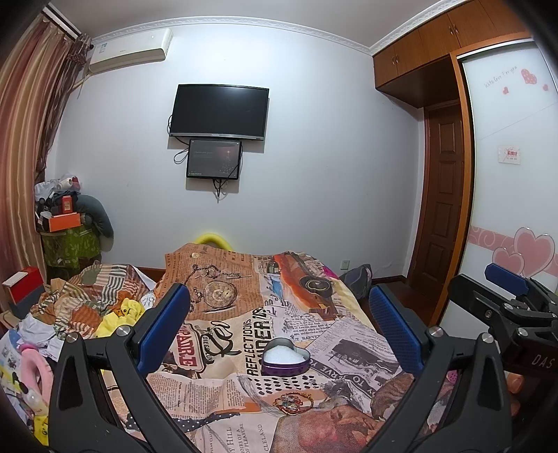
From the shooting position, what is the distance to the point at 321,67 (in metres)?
1.532

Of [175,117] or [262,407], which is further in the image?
[175,117]

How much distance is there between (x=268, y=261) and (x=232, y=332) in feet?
1.924

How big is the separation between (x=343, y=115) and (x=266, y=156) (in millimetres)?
807

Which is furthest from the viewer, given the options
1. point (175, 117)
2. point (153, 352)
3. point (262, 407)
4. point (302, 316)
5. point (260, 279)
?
point (175, 117)

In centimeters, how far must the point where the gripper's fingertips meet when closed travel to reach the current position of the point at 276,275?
87.4

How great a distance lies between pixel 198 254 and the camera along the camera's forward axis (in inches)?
33.84

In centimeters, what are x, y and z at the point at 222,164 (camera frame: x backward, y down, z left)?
(-146.4, -42.8, 40.7)

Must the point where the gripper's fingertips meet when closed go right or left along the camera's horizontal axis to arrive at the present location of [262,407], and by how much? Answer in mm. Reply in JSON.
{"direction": "left", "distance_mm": 27}

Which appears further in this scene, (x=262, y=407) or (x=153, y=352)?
(x=262, y=407)

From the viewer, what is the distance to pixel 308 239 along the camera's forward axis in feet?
5.928

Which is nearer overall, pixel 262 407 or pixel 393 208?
pixel 262 407

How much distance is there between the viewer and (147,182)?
4.644 feet

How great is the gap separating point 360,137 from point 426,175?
2.834 feet

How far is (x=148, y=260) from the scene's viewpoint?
4.993ft

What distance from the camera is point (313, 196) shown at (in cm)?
173.9

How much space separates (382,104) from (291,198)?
136.4 cm

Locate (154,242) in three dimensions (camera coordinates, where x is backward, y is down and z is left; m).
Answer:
(-1.509, 0.140, 1.003)

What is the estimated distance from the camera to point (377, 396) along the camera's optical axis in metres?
0.267

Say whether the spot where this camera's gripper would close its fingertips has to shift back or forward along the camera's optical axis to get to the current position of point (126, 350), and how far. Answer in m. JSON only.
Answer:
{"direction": "back", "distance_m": 0.078}

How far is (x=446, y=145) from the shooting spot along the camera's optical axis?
5.000 feet

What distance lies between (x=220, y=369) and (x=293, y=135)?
5.330ft

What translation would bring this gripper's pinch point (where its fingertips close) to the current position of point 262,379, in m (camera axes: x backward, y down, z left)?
(-0.196, 0.258, 0.031)

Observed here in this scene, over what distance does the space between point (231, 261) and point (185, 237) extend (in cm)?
79.3

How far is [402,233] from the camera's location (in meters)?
2.048

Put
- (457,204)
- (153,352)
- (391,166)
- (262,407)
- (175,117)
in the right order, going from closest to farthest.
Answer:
(153,352)
(262,407)
(175,117)
(457,204)
(391,166)

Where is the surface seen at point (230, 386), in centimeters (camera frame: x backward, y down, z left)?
(-29.1, 28.4, 8.7)
